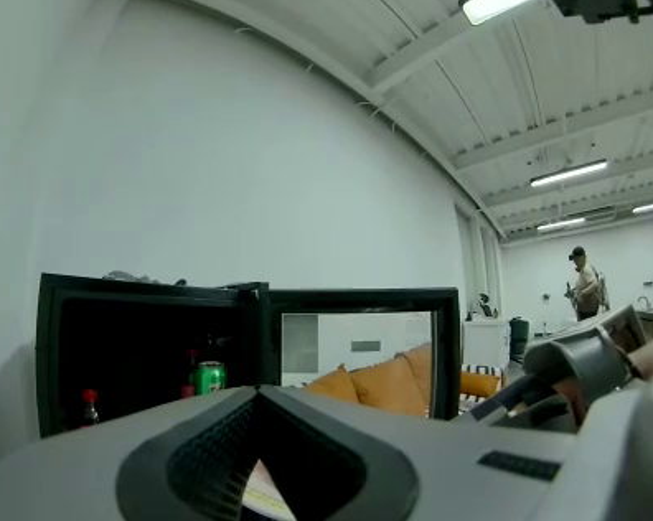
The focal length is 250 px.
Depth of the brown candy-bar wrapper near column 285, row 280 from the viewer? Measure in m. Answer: not in the image
Which sits further from the lens, the surface at column 357, row 91 or the surface at column 177, row 269? Answer: the surface at column 357, row 91
